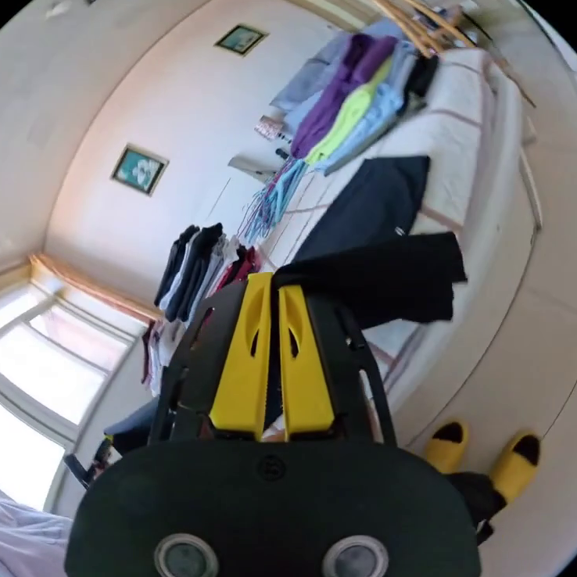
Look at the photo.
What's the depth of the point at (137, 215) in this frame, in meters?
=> 2.03m or so.
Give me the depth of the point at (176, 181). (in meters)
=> That's 2.06m.
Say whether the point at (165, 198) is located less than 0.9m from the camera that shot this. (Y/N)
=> N
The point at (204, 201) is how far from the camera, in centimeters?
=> About 219cm.
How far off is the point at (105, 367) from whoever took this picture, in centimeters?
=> The point at (105, 367) sits about 152cm away.
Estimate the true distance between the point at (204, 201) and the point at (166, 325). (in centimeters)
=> That's roughly 177cm.
